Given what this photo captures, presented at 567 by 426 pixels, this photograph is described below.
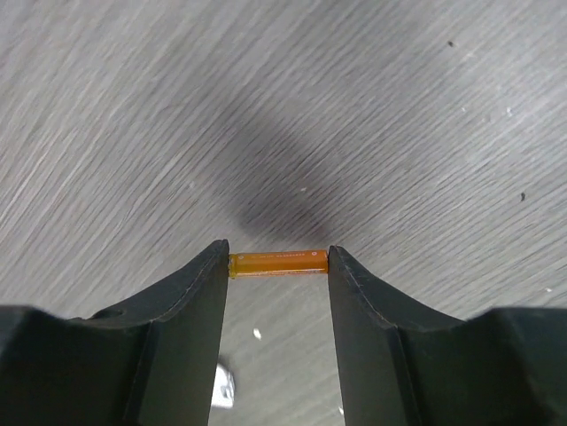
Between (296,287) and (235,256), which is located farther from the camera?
(296,287)

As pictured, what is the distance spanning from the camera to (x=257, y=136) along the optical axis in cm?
15.2

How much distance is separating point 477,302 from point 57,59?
0.222m

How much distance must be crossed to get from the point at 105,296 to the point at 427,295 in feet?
0.564

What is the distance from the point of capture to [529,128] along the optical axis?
129 mm

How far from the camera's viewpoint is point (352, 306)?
0.099 m

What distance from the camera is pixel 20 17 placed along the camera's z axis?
158 millimetres

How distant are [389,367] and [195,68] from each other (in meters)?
0.137

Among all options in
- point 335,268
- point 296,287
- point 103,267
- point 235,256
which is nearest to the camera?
point 335,268

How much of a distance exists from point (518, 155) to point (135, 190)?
16.9 centimetres

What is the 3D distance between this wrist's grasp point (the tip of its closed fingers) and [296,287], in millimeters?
28

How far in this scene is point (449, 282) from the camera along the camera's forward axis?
152 millimetres

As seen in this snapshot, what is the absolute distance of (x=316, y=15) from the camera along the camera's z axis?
0.133m

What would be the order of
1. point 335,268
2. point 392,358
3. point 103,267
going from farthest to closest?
point 103,267
point 335,268
point 392,358

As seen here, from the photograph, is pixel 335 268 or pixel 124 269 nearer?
pixel 335 268

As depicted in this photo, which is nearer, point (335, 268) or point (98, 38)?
point (335, 268)

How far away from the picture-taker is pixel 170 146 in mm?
162

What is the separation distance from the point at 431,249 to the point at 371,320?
0.085 metres

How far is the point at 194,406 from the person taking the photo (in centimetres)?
9.3

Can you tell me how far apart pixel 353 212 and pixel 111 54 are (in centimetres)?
12.9

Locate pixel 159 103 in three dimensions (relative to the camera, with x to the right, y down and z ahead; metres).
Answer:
(-0.057, -0.050, 0.157)

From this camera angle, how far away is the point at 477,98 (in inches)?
5.10

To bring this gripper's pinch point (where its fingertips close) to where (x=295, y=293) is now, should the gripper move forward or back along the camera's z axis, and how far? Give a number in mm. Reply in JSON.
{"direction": "forward", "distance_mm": 21}

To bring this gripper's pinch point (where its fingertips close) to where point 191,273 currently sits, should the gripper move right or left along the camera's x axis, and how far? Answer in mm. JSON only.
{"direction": "left", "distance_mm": 26}

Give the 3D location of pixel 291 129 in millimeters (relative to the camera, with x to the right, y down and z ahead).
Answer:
(3, -35, 148)

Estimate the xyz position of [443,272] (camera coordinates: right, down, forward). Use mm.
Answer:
(70, 26, 151)

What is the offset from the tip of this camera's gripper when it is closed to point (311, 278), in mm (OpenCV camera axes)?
(16, 13, 16)
